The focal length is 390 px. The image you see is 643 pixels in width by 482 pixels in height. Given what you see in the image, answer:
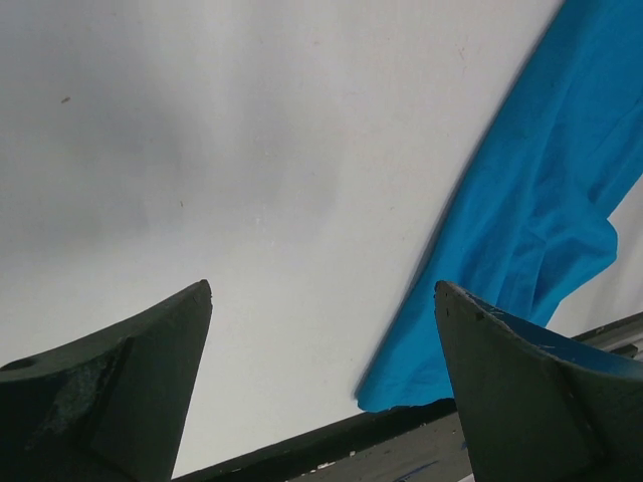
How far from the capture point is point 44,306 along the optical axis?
15.9cm

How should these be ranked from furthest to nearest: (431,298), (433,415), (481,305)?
1. (433,415)
2. (431,298)
3. (481,305)

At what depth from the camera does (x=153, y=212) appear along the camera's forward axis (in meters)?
0.166

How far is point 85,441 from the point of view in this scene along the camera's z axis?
7.1 cm

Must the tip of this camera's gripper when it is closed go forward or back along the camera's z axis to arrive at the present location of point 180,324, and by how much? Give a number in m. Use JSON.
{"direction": "back", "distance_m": 0.032}

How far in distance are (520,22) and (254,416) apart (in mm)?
282

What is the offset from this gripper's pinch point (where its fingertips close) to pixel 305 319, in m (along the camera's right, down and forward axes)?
(-0.009, 0.031, 0.082)

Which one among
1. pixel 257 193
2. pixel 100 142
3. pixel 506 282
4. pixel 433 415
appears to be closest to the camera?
pixel 100 142

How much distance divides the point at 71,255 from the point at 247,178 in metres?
0.079

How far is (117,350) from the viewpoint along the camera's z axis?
0.083 meters

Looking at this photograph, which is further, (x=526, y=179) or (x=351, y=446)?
(x=351, y=446)

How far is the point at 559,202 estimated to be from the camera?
0.294m

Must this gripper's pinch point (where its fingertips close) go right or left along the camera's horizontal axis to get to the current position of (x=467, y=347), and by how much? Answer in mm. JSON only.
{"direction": "right", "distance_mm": 44}

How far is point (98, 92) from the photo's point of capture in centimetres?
14.1

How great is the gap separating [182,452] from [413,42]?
25.9cm

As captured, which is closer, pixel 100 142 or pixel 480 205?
pixel 100 142

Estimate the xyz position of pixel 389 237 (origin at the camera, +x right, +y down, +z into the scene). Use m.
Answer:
(0.040, -0.001, 0.238)

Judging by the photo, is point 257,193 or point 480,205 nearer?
point 257,193

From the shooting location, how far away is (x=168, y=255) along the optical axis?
6.95 inches

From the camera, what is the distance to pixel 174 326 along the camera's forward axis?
0.113m

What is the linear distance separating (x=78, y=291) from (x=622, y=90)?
360mm

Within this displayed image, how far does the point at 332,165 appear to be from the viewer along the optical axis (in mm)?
199

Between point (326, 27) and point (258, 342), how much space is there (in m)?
0.164

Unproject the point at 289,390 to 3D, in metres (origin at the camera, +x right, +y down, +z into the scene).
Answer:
(-0.022, 0.097, 0.249)

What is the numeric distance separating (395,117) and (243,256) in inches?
4.21

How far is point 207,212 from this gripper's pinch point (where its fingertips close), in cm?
6.5

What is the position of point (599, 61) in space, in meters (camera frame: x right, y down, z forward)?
(0.180, -0.114, 0.253)
